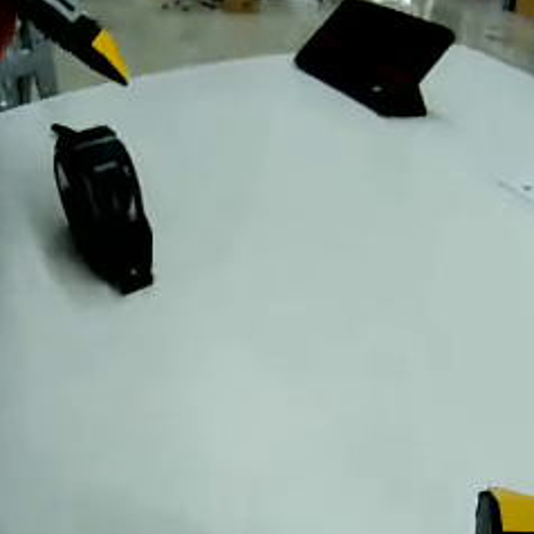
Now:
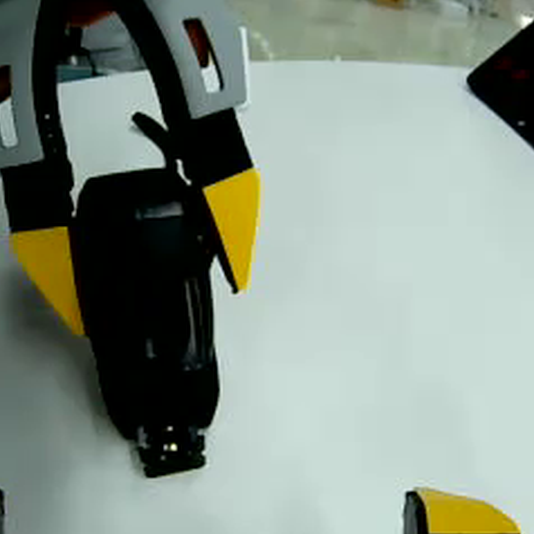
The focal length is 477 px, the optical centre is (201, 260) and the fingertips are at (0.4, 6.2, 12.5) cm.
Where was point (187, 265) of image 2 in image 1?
[122, 160]
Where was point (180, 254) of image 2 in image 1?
[117, 156]
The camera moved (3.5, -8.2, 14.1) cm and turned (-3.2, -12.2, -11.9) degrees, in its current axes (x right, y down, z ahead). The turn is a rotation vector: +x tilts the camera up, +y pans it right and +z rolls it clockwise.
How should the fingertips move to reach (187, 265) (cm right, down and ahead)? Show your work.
Match in image 1: (122, 160)
Lens distortion: small
Without the rotation = (122, 160) rotated by (3.2, 12.2, 11.9) degrees = (248, 129)
Shift in y = 129 - 265 = -136 px
Pixels from centre = 129 - 260 = -131 px
Depth = (focal length * move down - pixels from centre * move ahead) / shift = (477 * (-8.2) - (-131) * 14.1) / (-136) = (-3911.4 - (-1847.1)) / (-136) = -2064.3 / (-136) = 15.2 cm
Right of the camera = (x - centre x) * depth / focal length = (187 - 201) * 15.2 / 477 = -0.4 cm
Down from the camera = (y - centre y) * depth / focal length = (265 - 260) * 15.2 / 477 = 0.2 cm
Offset = (right, down, depth) - fingertips = (-0.4, 0.2, 15.2) - (0.4, 6.2, 12.5) = (-0.8, -6.0, 2.7) cm
Would the fingertips close on that exact spot? no
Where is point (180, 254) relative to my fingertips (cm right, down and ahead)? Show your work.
Match in image 1: (117, 156)
Lens distortion: small
Without the rotation = (117, 156) rotated by (3.2, 12.2, 11.9) degrees = (244, 124)
Shift in y = 124 - 254 = -130 px
Pixels from centre = 124 - 260 = -136 px
Depth = (focal length * move down - pixels from centre * move ahead) / shift = (477 * (-8.2) - (-136) * 14.1) / (-130) = (-3911.4 - (-1917.6)) / (-130) = -1993.8 / (-130) = 15.3 cm
Right of the camera = (x - centre x) * depth / focal length = (180 - 201) * 15.3 / 477 = -0.7 cm
Down from the camera = (y - centre y) * depth / focal length = (254 - 260) * 15.3 / 477 = -0.2 cm
Offset = (right, down, depth) - fingertips = (-0.7, -0.2, 15.3) - (0.4, 6.2, 12.5) = (-1.1, -6.4, 2.8) cm
Would the fingertips close on that exact spot? no
